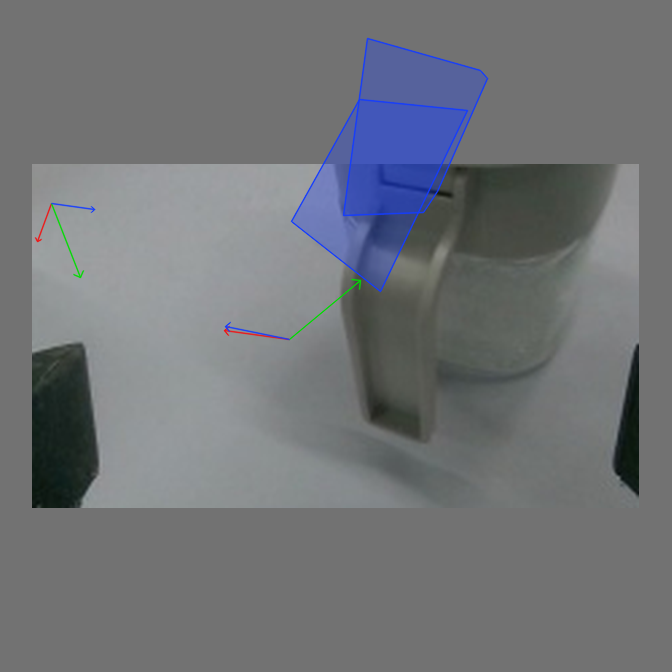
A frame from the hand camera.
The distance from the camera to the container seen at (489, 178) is 5.0 inches.
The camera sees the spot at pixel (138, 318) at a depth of 9.9 inches.
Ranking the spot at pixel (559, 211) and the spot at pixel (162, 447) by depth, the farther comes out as the spot at pixel (162, 447).
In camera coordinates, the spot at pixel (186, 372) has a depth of 9.2 inches.
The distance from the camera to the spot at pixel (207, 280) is 10.1 inches.
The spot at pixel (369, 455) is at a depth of 7.9 inches.
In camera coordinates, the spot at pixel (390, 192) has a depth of 5.3 inches.
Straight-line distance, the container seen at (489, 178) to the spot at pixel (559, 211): 0.9 inches.
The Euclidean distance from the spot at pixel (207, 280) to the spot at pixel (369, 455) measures 4.3 inches.
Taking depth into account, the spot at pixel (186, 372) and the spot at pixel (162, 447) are 1.3 inches apart.
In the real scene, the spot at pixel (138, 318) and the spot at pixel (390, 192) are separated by 6.1 inches, point to point.
